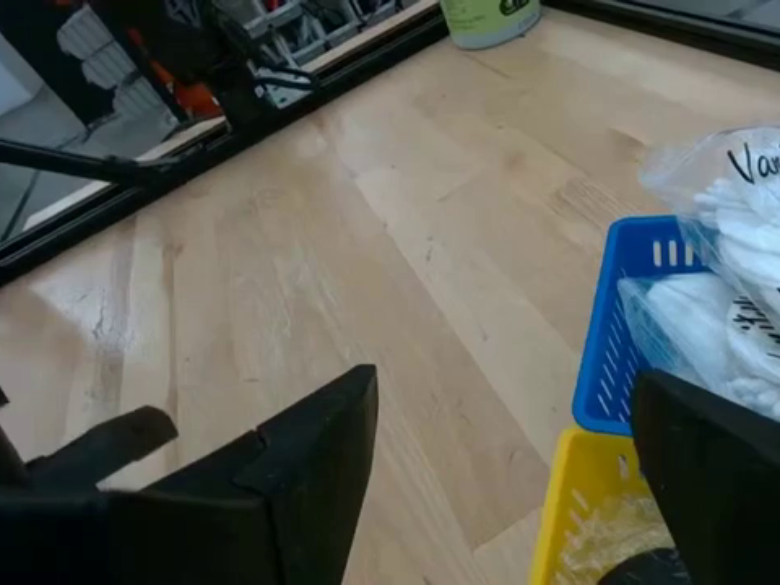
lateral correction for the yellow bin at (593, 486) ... right
